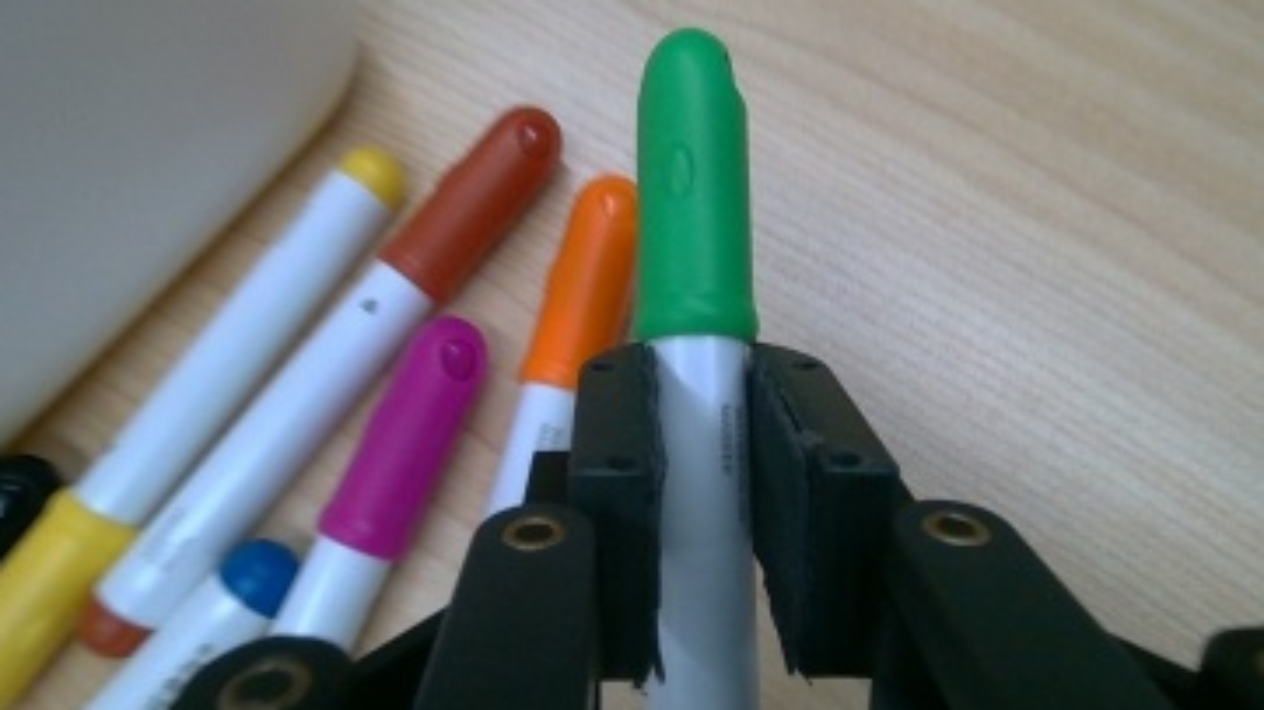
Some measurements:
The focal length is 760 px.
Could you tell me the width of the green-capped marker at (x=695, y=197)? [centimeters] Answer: 1.5 cm.
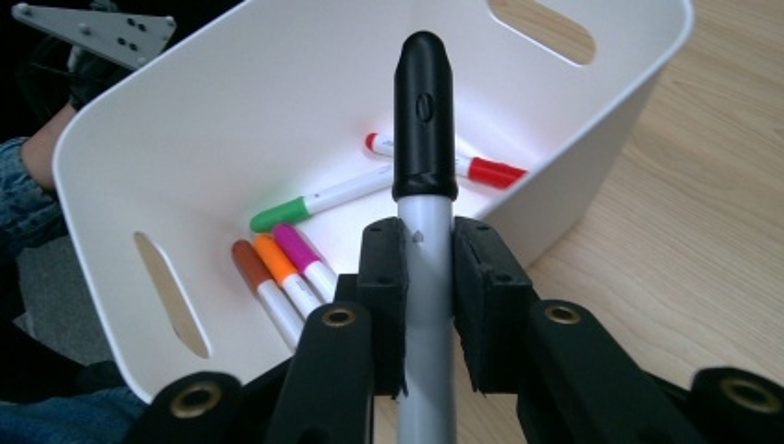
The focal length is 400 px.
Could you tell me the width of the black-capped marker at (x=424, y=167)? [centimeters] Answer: 1.6 cm.
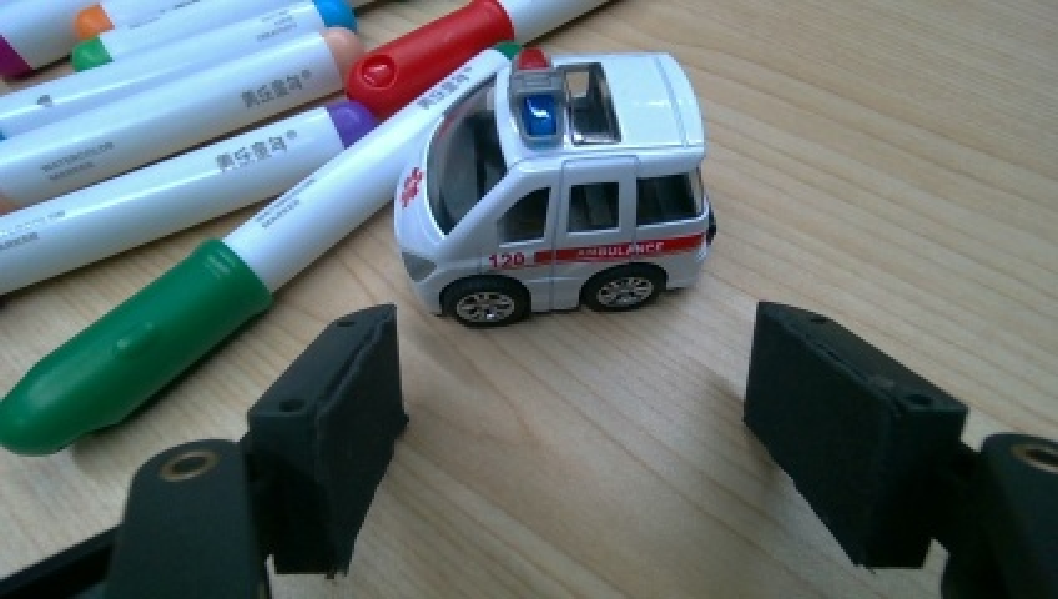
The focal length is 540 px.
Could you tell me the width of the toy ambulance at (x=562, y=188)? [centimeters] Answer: 5.8 cm.
